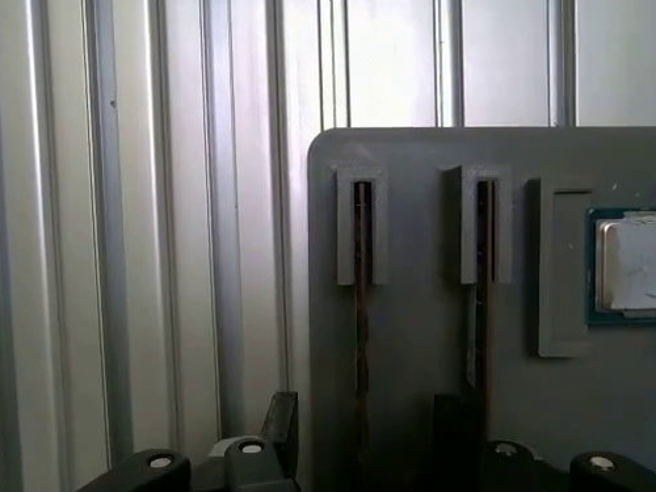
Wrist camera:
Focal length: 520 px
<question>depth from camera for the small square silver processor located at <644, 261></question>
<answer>16.1 centimetres</answer>
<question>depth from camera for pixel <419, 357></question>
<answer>17.3 centimetres</answer>
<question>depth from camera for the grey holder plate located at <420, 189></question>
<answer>17.0 centimetres</answer>
